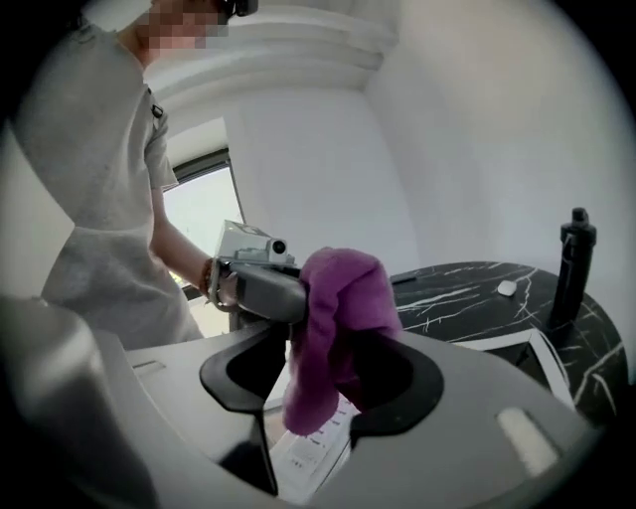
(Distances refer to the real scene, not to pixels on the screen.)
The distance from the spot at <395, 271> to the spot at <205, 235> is 1.462m.
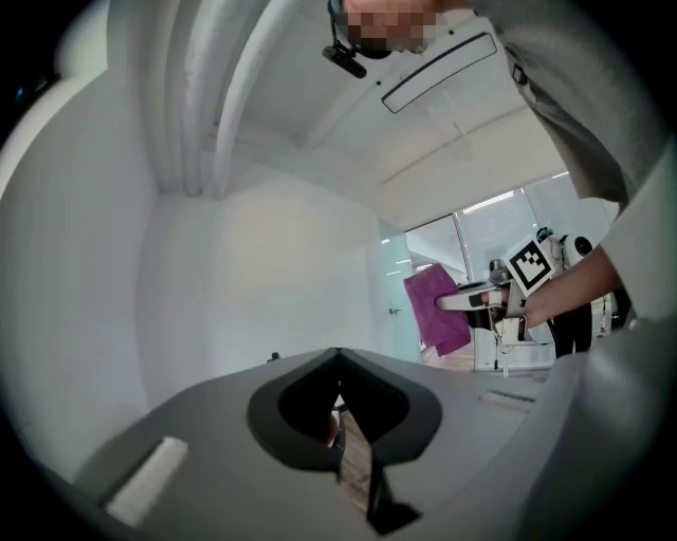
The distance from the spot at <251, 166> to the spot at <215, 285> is 1.178m.
